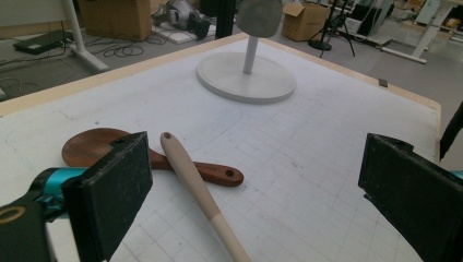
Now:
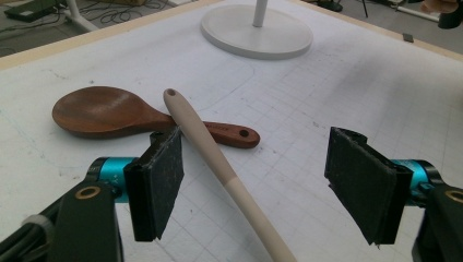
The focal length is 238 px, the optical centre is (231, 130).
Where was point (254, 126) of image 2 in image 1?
[240, 166]
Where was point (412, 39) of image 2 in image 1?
[386, 84]
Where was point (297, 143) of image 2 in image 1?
[277, 182]
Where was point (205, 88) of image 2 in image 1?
[198, 130]
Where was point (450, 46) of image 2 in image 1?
[431, 84]
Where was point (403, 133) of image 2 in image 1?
hidden
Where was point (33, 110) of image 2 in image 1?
[43, 149]
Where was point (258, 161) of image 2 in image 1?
[241, 198]
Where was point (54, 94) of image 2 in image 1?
[62, 134]
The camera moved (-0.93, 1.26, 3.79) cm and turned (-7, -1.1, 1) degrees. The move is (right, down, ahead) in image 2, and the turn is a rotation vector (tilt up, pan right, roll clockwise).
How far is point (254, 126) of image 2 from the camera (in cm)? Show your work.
Same point in image 1: (240, 166)
Lens distortion: small
Without the rotation = (240, 166) rotated by (7, 1.1, -1) degrees = (245, 136)
Disparity in y = 136 - 126 = 10 px
Pixels from centre = 136 - 130 = 6 px
Depth = (focal length * move down - pixels from centre * move ahead) / disparity = (238 * 1.26 - 6 * 3.79) / 10 = (299.88 - 22.74) / 10 = 277.14 / 10 = 27.7 cm
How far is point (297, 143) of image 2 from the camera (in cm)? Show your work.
Same point in image 1: (277, 182)
Lens distortion: small
Without the rotation = (277, 182) rotated by (7, 1.1, -1) degrees = (281, 151)
Disparity in x = 281 - 297 = -16 px
Pixels from centre = 281 - 231 = 50 px
Depth = (focal length * move right - pixels from centre * move ahead) / disparity = (238 * (-0.93) - 50 * 3.79) / (-16) = (-221.34 - 189.5) / (-16) = -410.84 / (-16) = 25.7 cm
